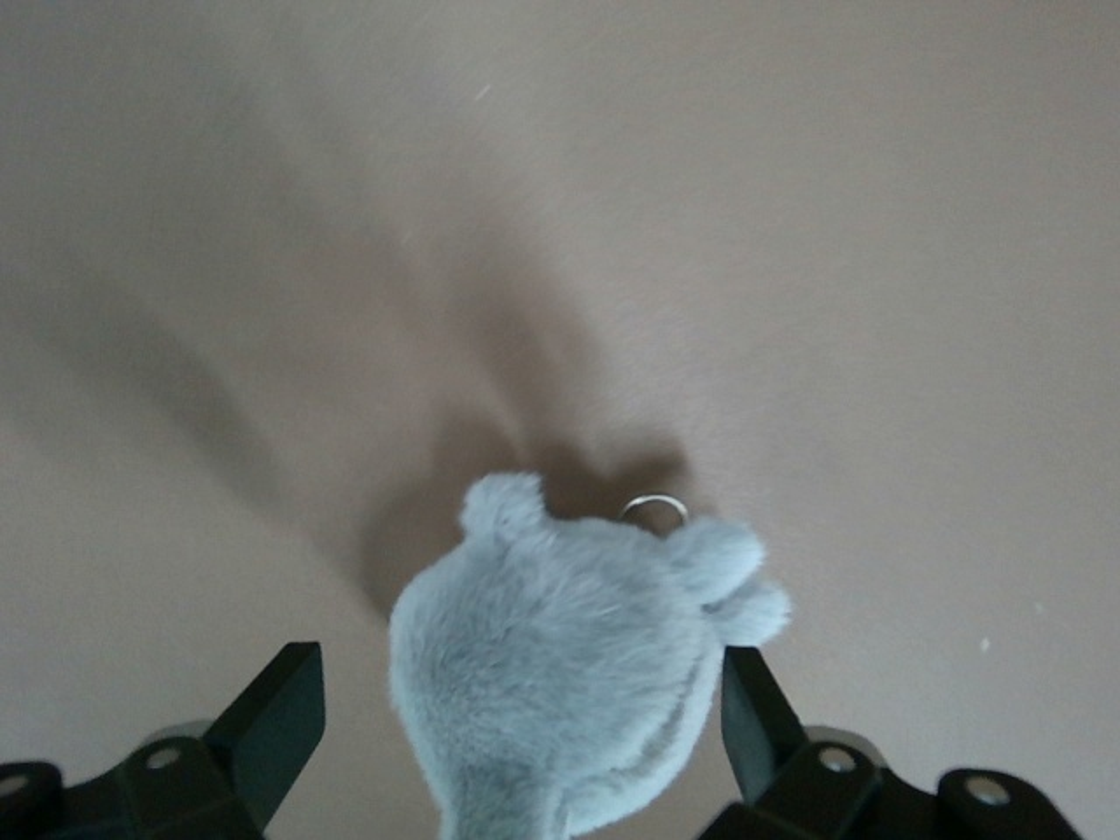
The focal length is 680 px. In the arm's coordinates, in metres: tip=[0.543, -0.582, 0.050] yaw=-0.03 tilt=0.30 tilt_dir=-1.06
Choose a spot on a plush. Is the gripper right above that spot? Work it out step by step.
Plush: at (560, 672)
Spot straight below the gripper: (522, 683)
Error right in the picture ≈ 0.009 m
Error up in the picture ≈ 0.007 m
Picture right, in the arm's axes = (cos(yaw), sin(yaw)) = (cos(-0.03), sin(-0.03)) = (1.000, -0.030)
Picture up, in the arm's axes = (-sin(yaw), cos(yaw)) = (0.030, 1.000)
Move = error right × picture right + error up × picture up = 0.009 × (1.000, -0.030) + 0.007 × (0.030, 1.000) = (0.009, 0.007) m
Target = tip + move = (0.543, -0.582) + (0.009, 0.007) = (0.552, -0.575) m
Distance to move = √(0.009² + 0.007²) = 0.011 m
Lined up (within 0.02 m)? 0.011 < 0.02, so yes
